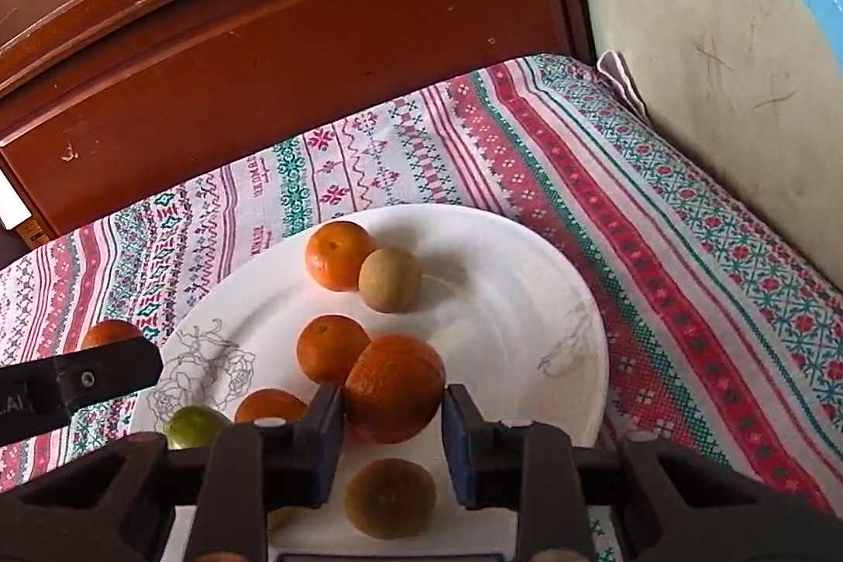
### Width of the tan round fruit at (389,279) please.
Around 2.7 centimeters.

### Please determine how far apart the brownish-green fruit at (389,499) and the small orange at (338,256) are.
Around 12.4 centimeters.

### Guess how far the brownish-green fruit at (389,499) is from the lens.
Around 16.3 centimeters.

### Could you tell me how far apart the tan round fruit at (389,279) and the white plate at (505,244) really are?
Around 5.4 centimeters.

